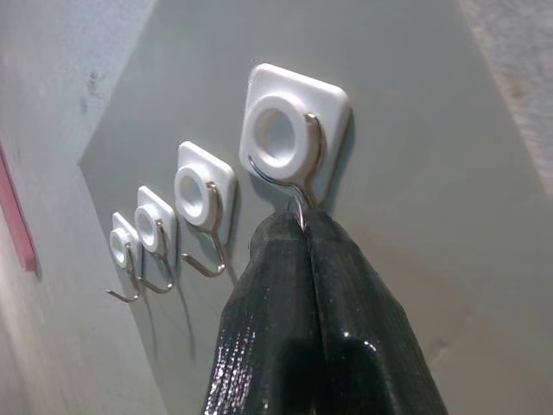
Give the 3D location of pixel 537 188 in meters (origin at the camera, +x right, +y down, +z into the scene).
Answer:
(0.056, -0.004, 0.075)

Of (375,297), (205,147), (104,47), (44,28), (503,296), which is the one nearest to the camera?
(375,297)

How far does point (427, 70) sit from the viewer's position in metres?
0.08

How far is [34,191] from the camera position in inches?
18.68

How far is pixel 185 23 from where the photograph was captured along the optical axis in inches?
5.68

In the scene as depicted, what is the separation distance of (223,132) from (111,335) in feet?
1.01

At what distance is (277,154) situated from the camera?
0.12 metres

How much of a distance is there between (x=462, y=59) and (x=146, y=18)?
0.485ft

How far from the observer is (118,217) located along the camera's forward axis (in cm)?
24.6

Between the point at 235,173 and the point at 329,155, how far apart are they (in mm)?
51

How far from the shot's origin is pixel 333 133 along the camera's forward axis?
104mm

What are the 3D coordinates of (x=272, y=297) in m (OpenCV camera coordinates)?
(-0.001, 0.016, 0.061)

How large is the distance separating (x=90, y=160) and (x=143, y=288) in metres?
0.11

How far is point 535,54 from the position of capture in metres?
0.07

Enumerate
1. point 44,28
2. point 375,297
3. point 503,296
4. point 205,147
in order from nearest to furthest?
point 375,297, point 503,296, point 205,147, point 44,28

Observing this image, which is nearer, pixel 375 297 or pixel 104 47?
pixel 375 297

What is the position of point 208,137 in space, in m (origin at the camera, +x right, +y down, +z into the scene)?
(-0.029, -0.029, 0.152)

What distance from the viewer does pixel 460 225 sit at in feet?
0.28

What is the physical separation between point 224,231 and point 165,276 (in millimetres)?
82

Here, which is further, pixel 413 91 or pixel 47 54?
pixel 47 54

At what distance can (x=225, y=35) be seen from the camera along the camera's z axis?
0.421 ft

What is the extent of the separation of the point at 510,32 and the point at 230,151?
99mm

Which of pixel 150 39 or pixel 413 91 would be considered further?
pixel 150 39
